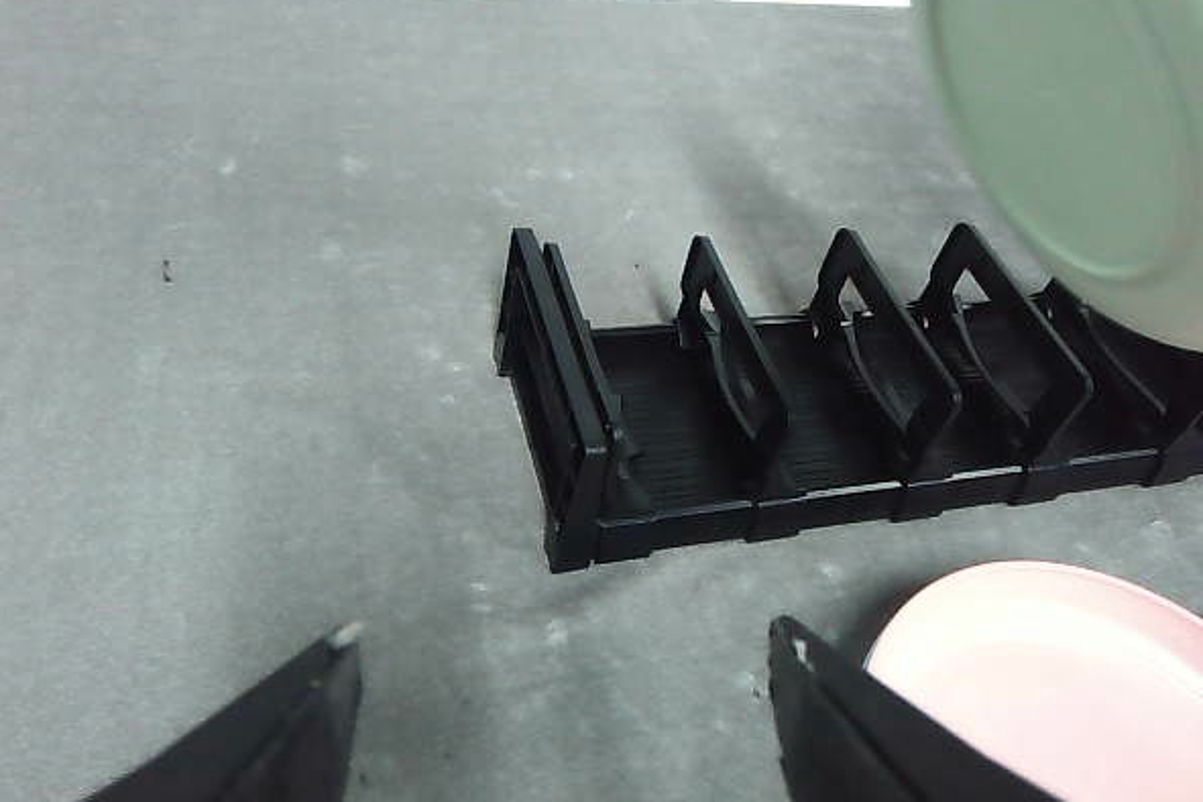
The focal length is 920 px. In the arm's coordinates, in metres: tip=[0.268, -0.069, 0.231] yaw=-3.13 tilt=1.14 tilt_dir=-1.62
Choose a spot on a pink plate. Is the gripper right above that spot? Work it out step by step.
Pink plate: at (1065, 670)
Spot straight below the gripper: below the image
Offset right in the image ≈ 0.225 m
Offset up in the image ≈ 0.124 m
Image right, in the arm's axes = (cos(yaw), sin(yaw)) = (cos(-3.13), sin(-3.13)) = (-1.000, -0.012)
Image up, in the arm's axes = (-sin(yaw), cos(yaw)) = (0.012, -1.000)
Move = offset right × image right + offset up × image up = 0.225 × (-1.000, -0.012) + 0.124 × (0.012, -1.000) = (-0.224, -0.127) m
New position = tip + move = (0.268, -0.069) + (-0.224, -0.127) = (0.044, -0.196) m
Length of the move = √((-0.224)² + (-0.127)²) = 0.257 m
Lined up (within 0.02 m)? 0.257 ≥ 0.02, so no
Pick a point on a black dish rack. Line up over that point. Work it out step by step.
Black dish rack: at (721, 422)
Spot straight below the gripper: below the image
Offset right in the image ≈ 0.093 m
Offset up in the image ≈ 0.227 m
Image right, in the arm's axes = (cos(yaw), sin(yaw)) = (cos(-3.13), sin(-3.13)) = (-1.000, -0.012)
Image up, in the arm's axes = (-sin(yaw), cos(yaw)) = (0.012, -1.000)
Move = offset right × image right + offset up × image up = 0.093 × (-1.000, -0.012) + 0.227 × (0.012, -1.000) = (-0.090, -0.228) m
New position = tip + move = (0.268, -0.069) + (-0.090, -0.228) = (0.178, -0.297) m
Length of the move = √((-0.090)² + (-0.228)²) = 0.245 m
Lined up already (within 0.02 m)? 0.245 ≥ 0.02, so no
